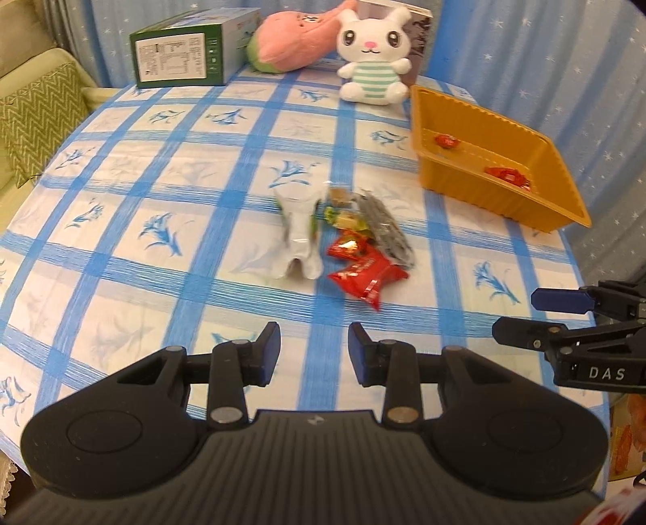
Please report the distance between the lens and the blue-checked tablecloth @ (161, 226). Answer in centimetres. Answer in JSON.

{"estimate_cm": 29.1}

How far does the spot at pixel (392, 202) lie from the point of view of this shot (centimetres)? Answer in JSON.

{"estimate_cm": 34.1}

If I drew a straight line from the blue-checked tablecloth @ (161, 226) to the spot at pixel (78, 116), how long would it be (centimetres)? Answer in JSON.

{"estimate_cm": 108.7}

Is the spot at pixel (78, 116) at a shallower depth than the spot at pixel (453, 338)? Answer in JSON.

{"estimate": false}

